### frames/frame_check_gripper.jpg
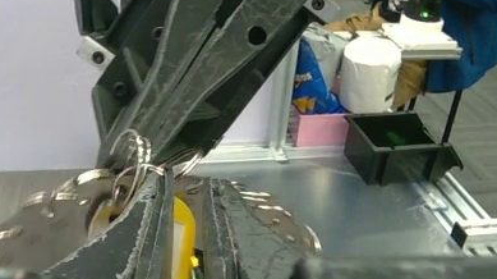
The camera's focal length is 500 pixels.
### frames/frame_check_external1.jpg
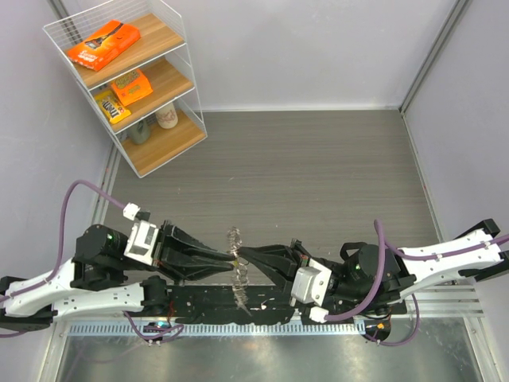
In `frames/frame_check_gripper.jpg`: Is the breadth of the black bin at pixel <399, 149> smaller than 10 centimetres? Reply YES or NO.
NO.
